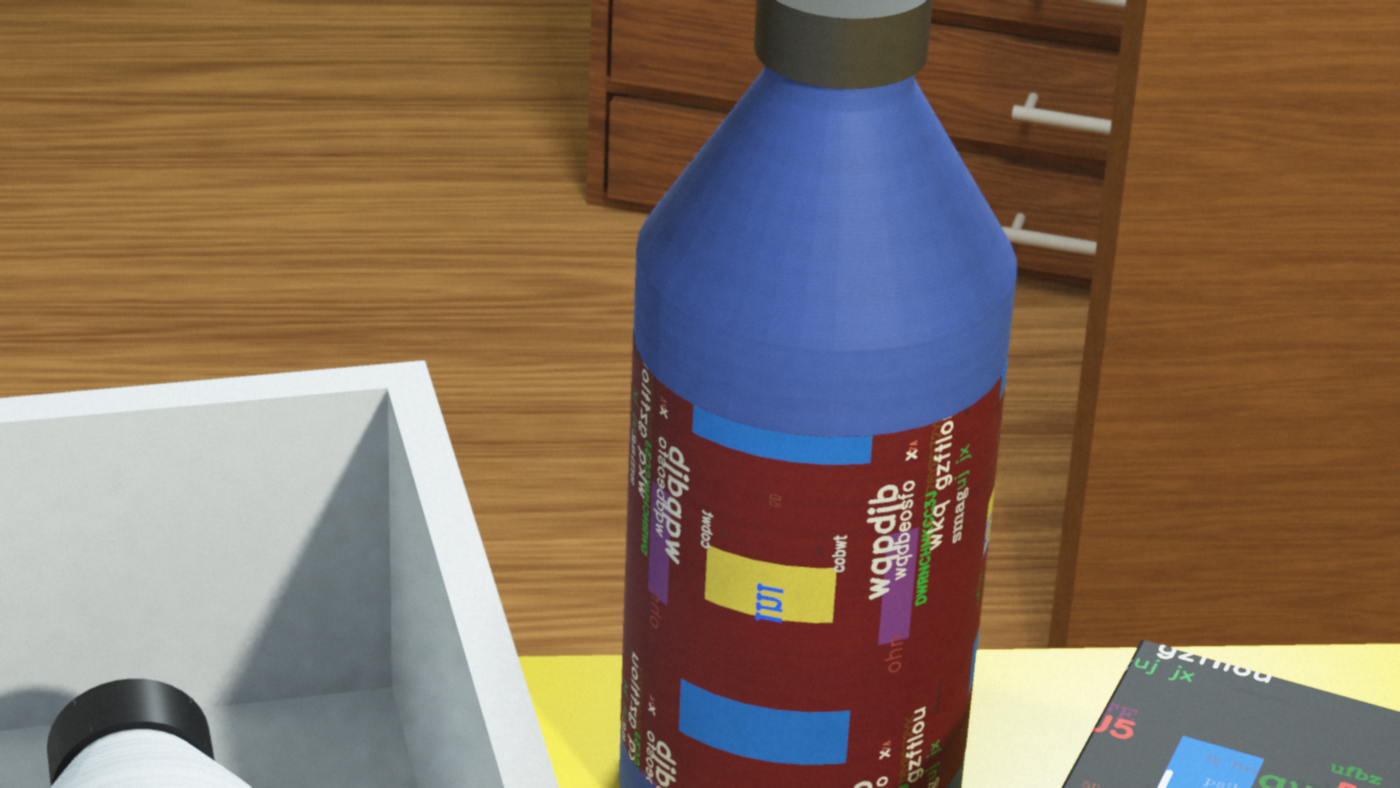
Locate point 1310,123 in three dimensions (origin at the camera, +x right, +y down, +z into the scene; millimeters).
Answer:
(346, -153, 1786)

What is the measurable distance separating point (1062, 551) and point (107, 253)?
905mm

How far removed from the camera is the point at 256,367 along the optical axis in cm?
237.6

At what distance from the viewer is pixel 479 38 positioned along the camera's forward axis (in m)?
2.88

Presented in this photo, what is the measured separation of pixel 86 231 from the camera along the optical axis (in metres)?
2.54

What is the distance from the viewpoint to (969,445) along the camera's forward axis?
0.56 meters

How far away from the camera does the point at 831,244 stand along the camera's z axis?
0.54m

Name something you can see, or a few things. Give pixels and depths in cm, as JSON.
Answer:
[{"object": "bottle", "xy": [814, 427], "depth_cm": 54.3}]

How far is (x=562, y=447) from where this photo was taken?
2299mm

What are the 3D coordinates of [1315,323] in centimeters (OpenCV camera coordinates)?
(36.2, -4.1, 185.7)

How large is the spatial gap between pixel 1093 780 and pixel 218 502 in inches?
7.30

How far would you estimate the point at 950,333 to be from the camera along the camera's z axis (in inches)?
21.30

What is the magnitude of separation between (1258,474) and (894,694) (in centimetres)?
136.7

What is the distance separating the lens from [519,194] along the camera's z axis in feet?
8.61

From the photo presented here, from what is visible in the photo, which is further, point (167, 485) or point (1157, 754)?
point (167, 485)

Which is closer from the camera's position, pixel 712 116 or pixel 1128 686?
pixel 1128 686

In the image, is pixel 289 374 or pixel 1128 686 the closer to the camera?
pixel 1128 686

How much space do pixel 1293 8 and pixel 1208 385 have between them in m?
0.25
